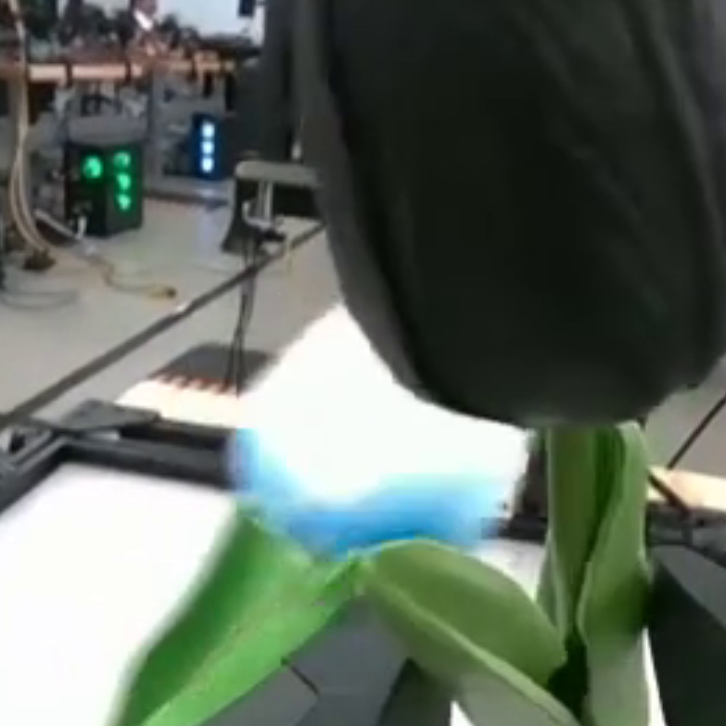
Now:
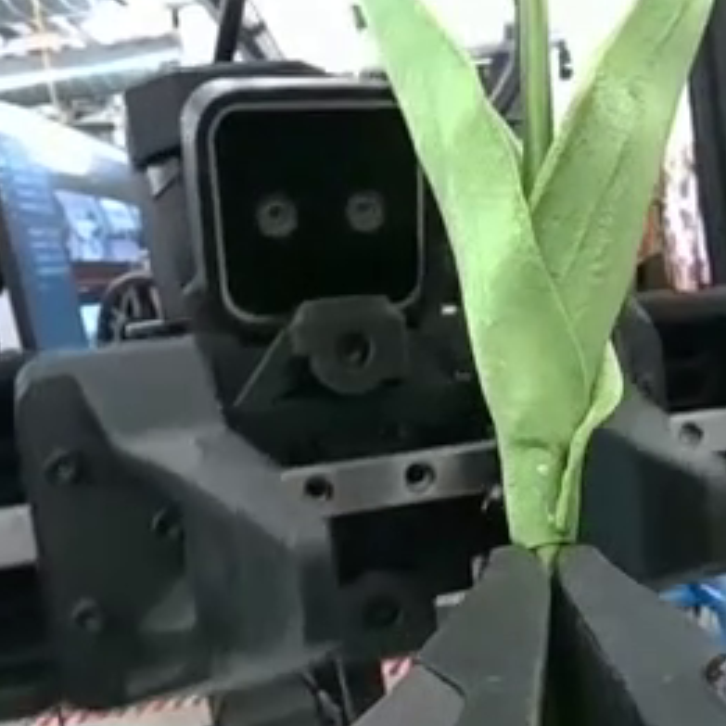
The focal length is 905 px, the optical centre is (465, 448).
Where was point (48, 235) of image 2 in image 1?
out of view
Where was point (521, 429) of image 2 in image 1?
moved
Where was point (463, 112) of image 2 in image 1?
moved
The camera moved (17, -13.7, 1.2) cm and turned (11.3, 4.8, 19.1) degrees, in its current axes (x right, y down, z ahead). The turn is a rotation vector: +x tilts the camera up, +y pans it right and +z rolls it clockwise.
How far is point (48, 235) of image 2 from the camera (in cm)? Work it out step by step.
In image 1: out of view, so can't triangulate
Estimated depth ≈ 117.7 cm
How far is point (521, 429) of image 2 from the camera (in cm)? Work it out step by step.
In image 1: it moved, so can't triangulate
Estimated depth ≈ 11.5 cm
